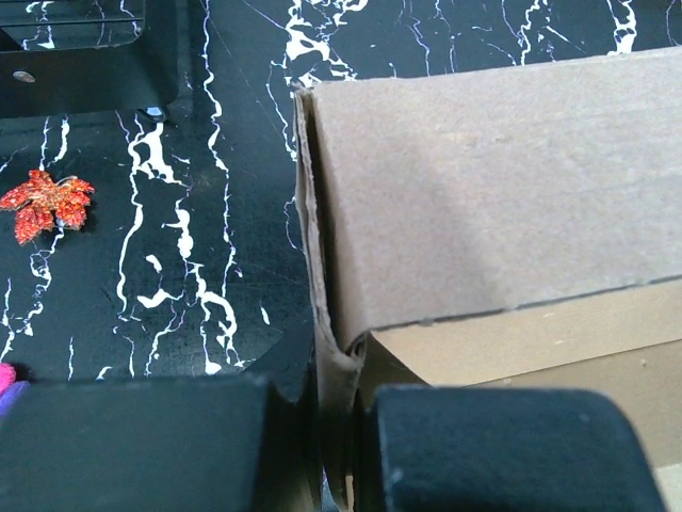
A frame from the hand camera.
In the depth comparison of the surface at (338,120) and the surface at (64,107), the closer one is the surface at (338,120).
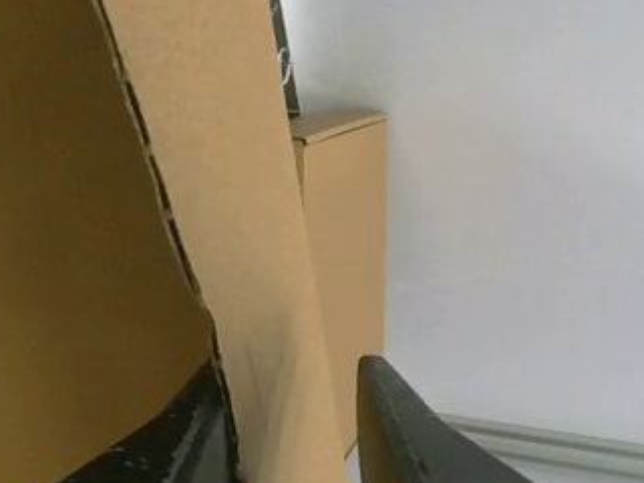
In the depth comparison of the surface at (113,320) and the surface at (496,429), the closer one is the surface at (113,320).
